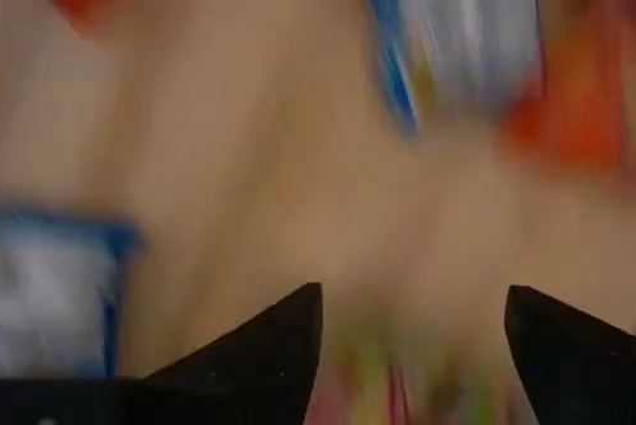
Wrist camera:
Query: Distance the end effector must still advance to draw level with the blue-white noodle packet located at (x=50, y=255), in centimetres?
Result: About 12 centimetres, forward only.
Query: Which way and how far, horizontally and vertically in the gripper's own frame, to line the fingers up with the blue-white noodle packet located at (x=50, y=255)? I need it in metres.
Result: Shift 0.20 metres left and 0.04 metres down.
